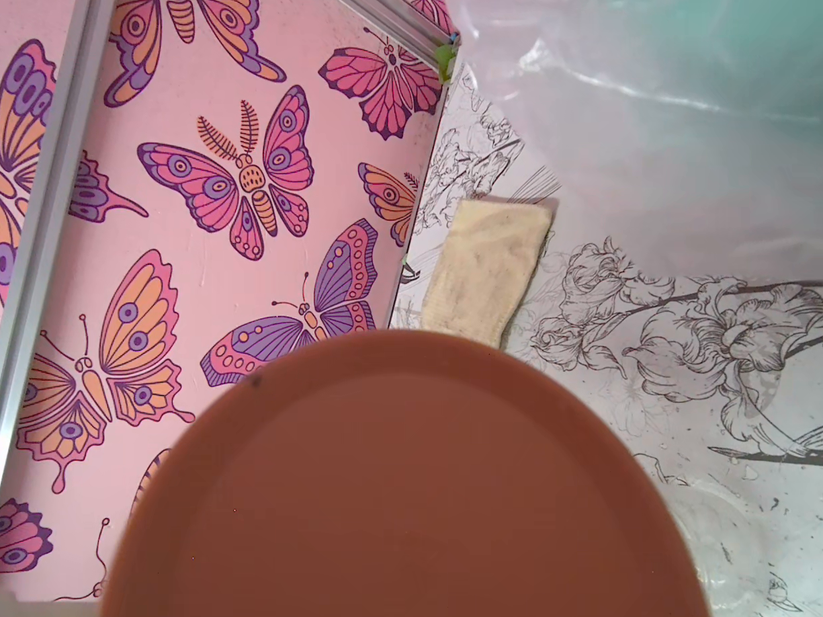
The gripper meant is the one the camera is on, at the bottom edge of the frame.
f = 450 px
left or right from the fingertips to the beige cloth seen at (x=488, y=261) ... Right
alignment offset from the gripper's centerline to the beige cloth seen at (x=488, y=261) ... 9.2 cm right, then 4.7 cm down
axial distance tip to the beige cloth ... 38.7 cm
